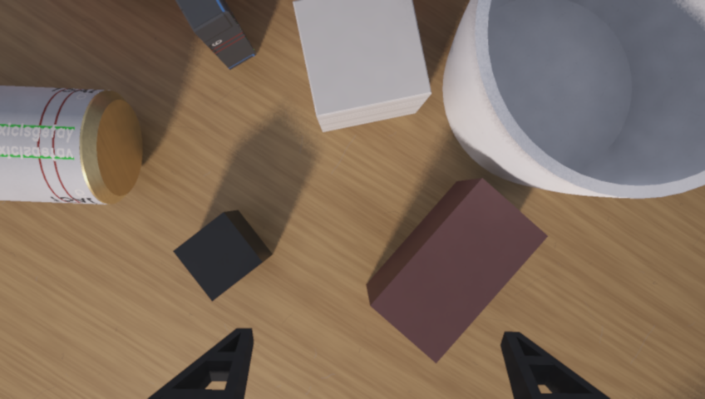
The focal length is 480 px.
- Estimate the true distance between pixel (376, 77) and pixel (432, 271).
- 3 inches.
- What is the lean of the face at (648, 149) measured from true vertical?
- 5°.
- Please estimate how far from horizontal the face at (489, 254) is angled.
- 0°.
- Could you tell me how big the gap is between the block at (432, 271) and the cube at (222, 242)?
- 2 inches.
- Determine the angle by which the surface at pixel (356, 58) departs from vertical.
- 90°.
